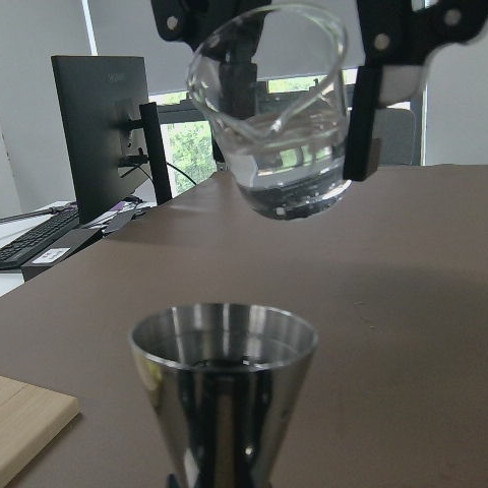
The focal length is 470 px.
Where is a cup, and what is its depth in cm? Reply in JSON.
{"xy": [265, 80], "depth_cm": 15.0}
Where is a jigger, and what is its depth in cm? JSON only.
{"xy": [210, 391], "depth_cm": 9.6}
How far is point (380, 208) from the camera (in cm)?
87.7
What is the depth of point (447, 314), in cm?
51.3
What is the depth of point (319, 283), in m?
0.625
